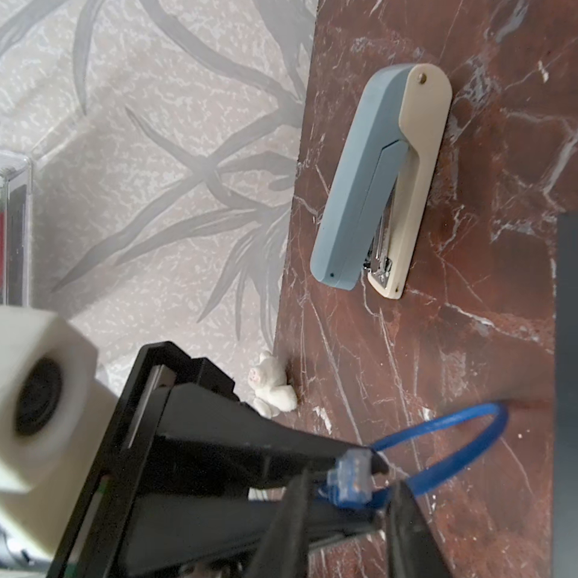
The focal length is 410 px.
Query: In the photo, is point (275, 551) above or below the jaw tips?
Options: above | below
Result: below
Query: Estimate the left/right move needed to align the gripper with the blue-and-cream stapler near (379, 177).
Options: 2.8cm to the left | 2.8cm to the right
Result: 2.8cm to the right
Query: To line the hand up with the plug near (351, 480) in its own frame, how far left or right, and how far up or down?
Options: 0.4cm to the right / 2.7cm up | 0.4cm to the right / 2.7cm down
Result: 0.4cm to the right / 2.7cm down
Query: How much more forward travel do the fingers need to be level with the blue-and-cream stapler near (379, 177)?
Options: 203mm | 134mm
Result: 203mm
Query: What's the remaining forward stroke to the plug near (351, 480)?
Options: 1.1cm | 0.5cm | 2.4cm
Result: 2.4cm
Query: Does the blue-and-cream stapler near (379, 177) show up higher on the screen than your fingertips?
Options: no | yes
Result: yes
